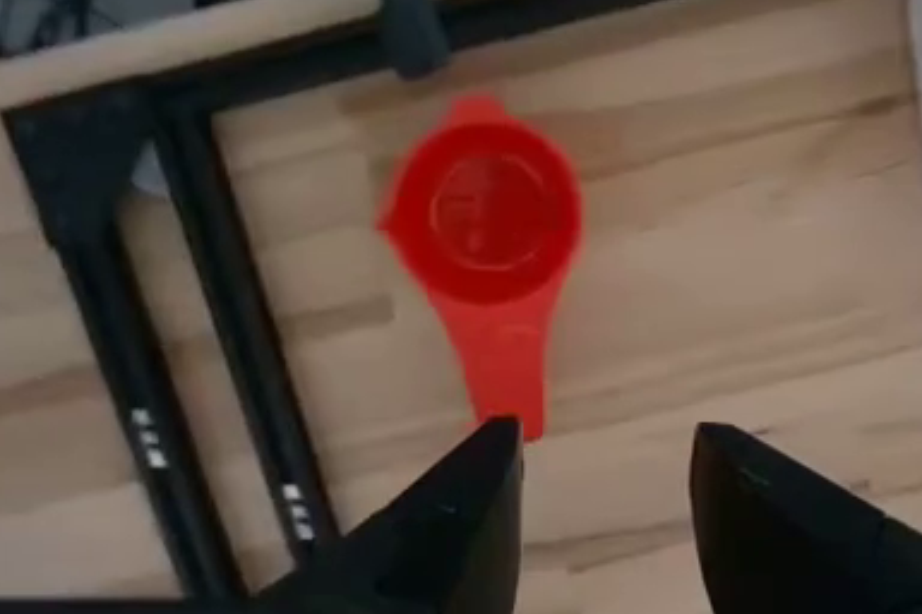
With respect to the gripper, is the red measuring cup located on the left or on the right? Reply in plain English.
To center on the red measuring cup, the arm must translate left.
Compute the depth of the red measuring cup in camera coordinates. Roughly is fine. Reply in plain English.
From the viewpoint of this photo, the red measuring cup is 34 centimeters away.
